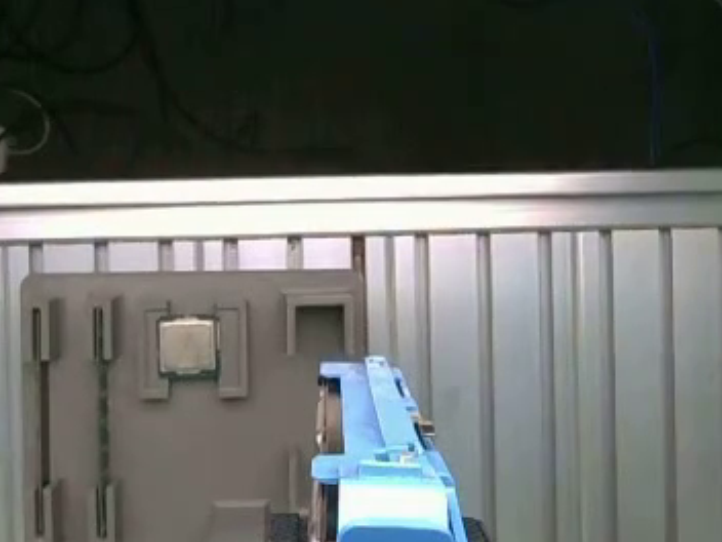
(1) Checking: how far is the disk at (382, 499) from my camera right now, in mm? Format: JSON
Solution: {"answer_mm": 128}
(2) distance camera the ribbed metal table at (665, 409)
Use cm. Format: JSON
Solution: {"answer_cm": 53.6}
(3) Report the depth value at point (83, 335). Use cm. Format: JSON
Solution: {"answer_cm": 48.5}
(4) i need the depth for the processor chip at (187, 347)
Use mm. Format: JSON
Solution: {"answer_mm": 483}
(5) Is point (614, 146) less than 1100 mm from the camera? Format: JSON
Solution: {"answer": false}
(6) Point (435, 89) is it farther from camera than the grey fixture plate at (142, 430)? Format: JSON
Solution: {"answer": true}
